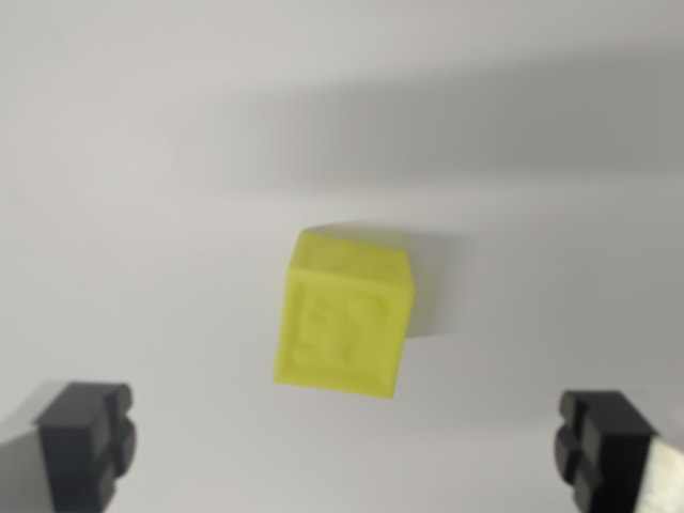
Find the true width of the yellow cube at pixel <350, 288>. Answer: 5.2 cm
